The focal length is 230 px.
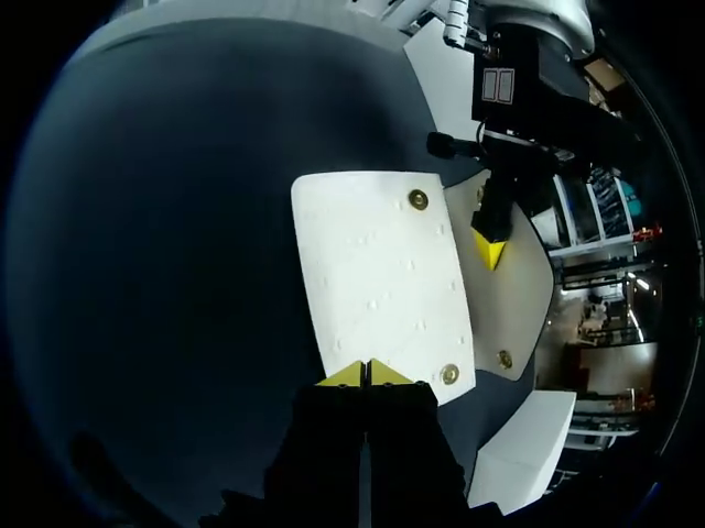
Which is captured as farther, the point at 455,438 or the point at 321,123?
the point at 455,438

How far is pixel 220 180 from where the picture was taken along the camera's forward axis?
172 mm

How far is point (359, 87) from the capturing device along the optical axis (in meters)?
0.28

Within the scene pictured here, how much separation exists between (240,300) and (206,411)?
0.11m

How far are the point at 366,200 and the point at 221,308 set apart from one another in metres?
0.15

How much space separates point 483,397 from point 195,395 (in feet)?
1.36

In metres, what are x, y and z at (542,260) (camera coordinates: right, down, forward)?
(0.127, -0.009, 0.132)

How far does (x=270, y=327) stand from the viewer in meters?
0.18

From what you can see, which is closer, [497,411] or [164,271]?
[164,271]

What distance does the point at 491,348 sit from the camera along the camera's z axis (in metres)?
0.20

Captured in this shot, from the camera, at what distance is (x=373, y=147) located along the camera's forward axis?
0.27 metres

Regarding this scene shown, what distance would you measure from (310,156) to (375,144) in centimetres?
9.9

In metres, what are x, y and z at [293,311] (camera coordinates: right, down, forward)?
(-0.062, 0.034, 0.195)

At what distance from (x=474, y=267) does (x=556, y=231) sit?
2343 mm

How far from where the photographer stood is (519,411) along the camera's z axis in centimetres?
39.2

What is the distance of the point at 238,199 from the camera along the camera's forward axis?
7.11 inches

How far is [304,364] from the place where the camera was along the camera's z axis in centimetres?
19.2

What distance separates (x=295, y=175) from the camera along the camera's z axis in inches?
8.36

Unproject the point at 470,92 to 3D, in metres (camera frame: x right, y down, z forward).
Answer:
(0.181, -0.308, 0.277)

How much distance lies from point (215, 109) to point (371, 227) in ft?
0.73

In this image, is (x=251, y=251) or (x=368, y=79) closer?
(x=251, y=251)

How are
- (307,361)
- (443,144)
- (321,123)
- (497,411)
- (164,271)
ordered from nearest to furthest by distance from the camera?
(443,144), (164,271), (307,361), (321,123), (497,411)

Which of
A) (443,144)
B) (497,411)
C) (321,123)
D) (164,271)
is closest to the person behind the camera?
(443,144)
